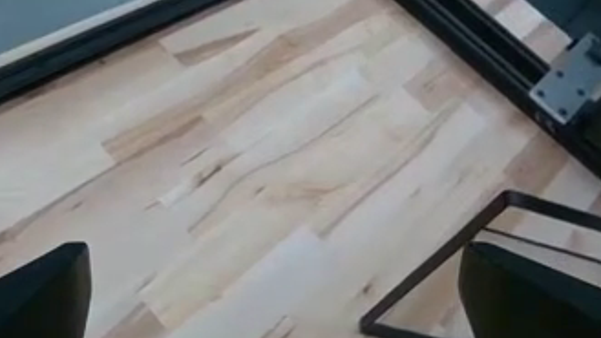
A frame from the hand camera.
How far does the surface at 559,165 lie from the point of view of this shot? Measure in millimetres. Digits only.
686
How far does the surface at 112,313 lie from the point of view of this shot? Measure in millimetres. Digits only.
399
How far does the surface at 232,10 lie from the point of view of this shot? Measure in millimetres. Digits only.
615
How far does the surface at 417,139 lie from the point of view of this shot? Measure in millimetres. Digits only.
619
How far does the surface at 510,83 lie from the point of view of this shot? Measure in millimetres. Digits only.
709
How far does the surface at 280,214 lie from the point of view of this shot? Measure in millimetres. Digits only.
501
